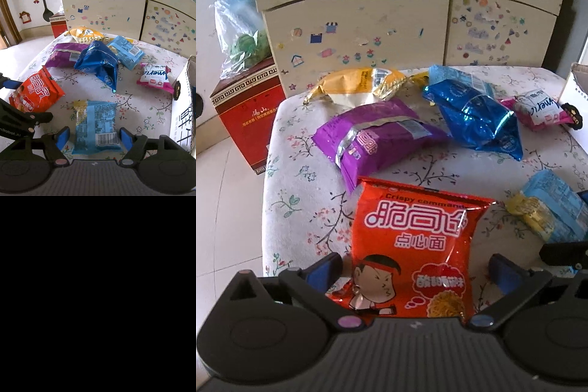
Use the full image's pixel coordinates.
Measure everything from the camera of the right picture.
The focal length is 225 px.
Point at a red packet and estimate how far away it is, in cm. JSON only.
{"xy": [418, 259], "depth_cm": 11.7}
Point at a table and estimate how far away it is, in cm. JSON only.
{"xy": [297, 192], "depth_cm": 17.9}
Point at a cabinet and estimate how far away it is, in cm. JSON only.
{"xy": [365, 32], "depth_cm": 24.4}
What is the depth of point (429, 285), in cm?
11.0
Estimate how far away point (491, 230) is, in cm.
16.4
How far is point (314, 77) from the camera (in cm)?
27.2
